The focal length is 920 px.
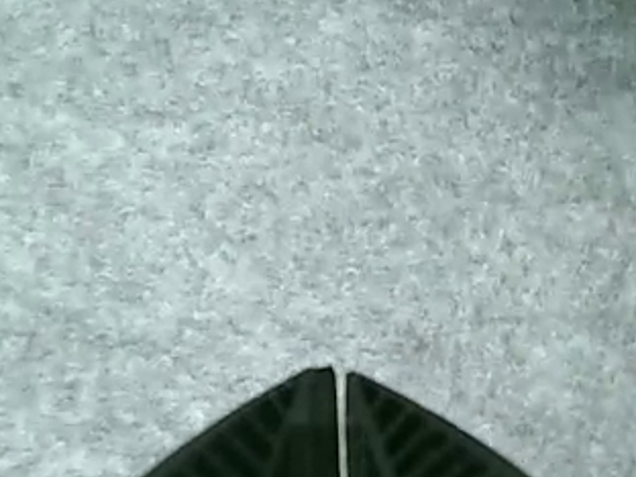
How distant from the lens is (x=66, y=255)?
20.9cm

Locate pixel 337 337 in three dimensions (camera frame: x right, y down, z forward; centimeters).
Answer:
(0.4, 2.2, 20.8)

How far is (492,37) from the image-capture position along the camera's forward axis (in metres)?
0.185

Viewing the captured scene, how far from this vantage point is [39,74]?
0.197 metres

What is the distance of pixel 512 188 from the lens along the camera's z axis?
0.195m

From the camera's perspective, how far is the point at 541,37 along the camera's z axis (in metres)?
0.184

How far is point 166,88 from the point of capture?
0.197 metres

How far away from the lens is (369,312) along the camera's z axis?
0.674ft

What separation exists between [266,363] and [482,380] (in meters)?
0.049

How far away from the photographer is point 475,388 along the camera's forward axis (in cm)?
20.8

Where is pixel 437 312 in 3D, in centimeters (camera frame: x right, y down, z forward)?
(2.6, 1.6, 20.4)

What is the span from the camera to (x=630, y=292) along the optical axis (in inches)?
7.85

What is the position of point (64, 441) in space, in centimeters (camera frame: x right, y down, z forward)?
(-5.8, 4.6, 21.7)

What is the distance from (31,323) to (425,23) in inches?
4.27

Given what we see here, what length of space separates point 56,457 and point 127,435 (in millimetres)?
17

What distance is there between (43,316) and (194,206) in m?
0.042

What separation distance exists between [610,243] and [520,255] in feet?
0.063

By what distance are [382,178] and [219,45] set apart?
0.044m
